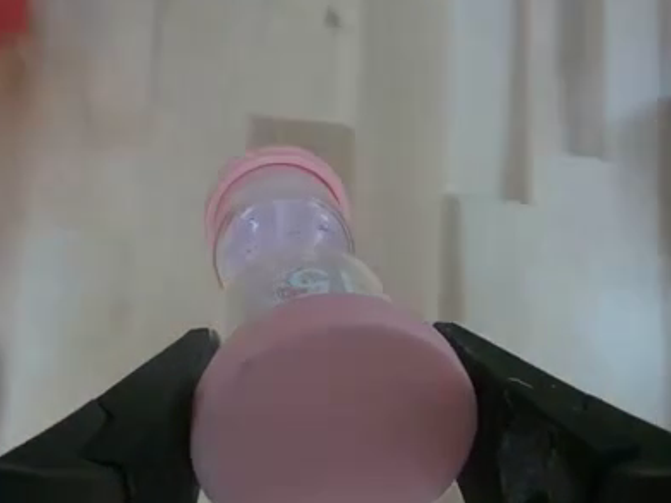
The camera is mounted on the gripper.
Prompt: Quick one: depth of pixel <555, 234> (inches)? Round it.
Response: 11 inches.

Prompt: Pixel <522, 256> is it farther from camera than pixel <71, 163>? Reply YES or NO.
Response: YES.

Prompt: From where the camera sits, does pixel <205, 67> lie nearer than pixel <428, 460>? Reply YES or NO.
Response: NO.

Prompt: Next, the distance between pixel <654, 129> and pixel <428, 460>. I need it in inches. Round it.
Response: 11 inches.

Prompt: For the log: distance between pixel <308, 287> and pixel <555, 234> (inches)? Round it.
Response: 8 inches.

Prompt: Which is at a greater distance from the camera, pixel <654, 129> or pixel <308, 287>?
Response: Pixel <654, 129>.

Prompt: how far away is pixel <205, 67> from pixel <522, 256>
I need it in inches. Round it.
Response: 7 inches.

